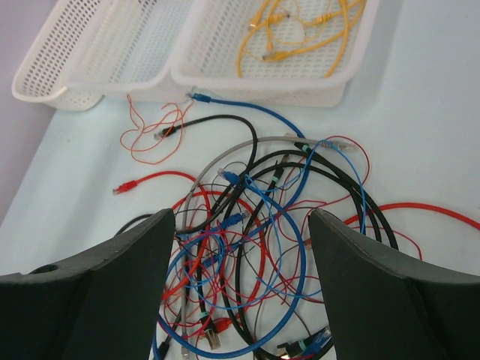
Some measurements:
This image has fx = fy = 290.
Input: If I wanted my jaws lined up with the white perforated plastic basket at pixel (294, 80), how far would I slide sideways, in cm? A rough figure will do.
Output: right by 6
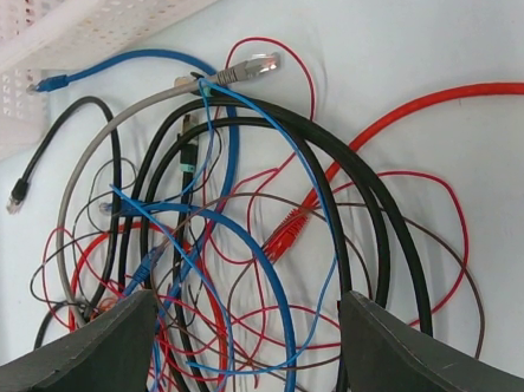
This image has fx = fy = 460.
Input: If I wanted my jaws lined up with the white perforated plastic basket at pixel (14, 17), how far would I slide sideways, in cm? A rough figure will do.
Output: left by 21
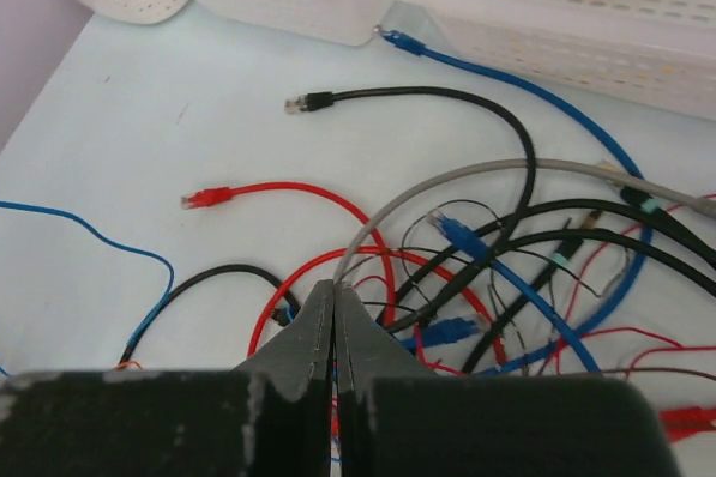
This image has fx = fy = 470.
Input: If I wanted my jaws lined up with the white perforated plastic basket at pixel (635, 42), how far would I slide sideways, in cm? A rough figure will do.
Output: right by 14
